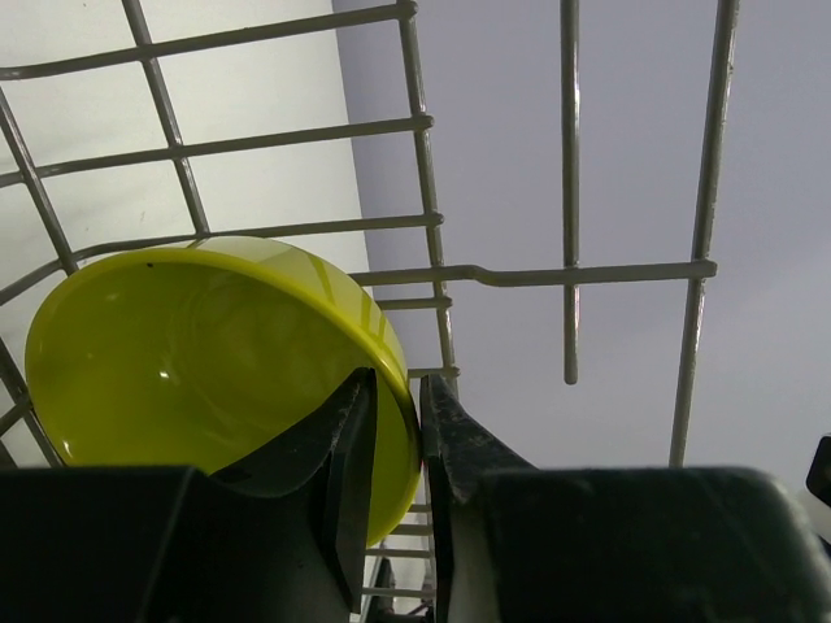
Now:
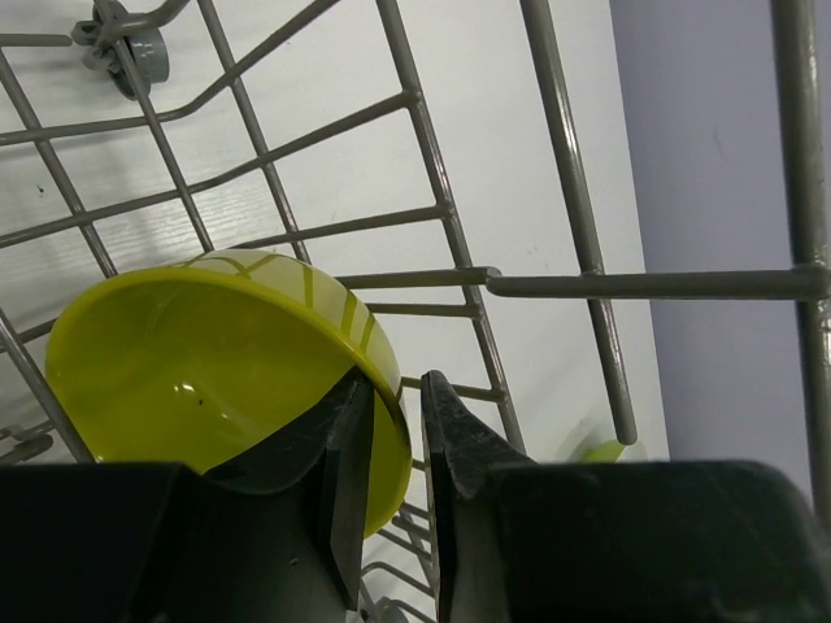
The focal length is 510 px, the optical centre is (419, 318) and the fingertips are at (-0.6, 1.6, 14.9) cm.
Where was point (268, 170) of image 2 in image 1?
[180, 164]
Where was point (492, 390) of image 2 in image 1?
[444, 367]
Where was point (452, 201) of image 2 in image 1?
[435, 211]
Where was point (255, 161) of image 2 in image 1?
[166, 151]
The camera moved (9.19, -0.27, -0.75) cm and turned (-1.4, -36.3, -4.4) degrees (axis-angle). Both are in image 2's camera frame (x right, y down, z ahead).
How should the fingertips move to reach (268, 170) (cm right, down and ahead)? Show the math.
Match in image 1: (180, 164)
Lens distortion: small
Without the rotation = (180, 164) rotated by (1.4, 36.3, 4.4) degrees = (531, 157)
Shift in x = 531 - 268 = 263 px
Pixels from centre = 531 - 419 = 112 px
Depth = (focal length * move right - pixels from centre * move ahead) / shift = (510 * 9.19 - 112 * (-0.75)) / 263 = (4686.9 - (-84)) / 263 = 4770.9 / 263 = 18.1 cm
Right of the camera = (x - centre x) * depth / focal length = (268 - 419) * 18.1 / 510 = -5.4 cm
Down from the camera = (y - centre y) * depth / focal length = (170 - 318) * 18.1 / 510 = -5.3 cm
From the fingertips = (right, down, depth) - fingertips = (-5.4, -5.3, 18.1) - (-0.6, 1.6, 14.9) = (-4.8, -6.9, 3.2) cm
Would the fingertips close on that exact spot? no
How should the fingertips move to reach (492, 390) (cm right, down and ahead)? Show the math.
Match in image 1: (444, 367)
Lens distortion: small
Without the rotation = (444, 367) rotated by (1.4, 36.3, 4.4) degrees = (827, 384)
Shift in x = 827 - 492 = 335 px
Pixels from centre = 827 - 419 = 408 px
Depth = (focal length * move right - pixels from centre * move ahead) / shift = (510 * 9.19 - 408 * (-0.75)) / 335 = (4686.9 - (-306)) / 335 = 4992.9 / 335 = 14.9 cm
Right of the camera = (x - centre x) * depth / focal length = (492 - 419) * 14.9 / 510 = 2.1 cm
Down from the camera = (y - centre y) * depth / focal length = (390 - 318) * 14.9 / 510 = 2.1 cm
From the fingertips = (right, down, depth) - fingertips = (2.1, 2.1, 14.9) - (-0.6, 1.6, 14.9) = (2.7, 0.5, 0.0) cm
Would the fingertips close on that exact spot? maybe
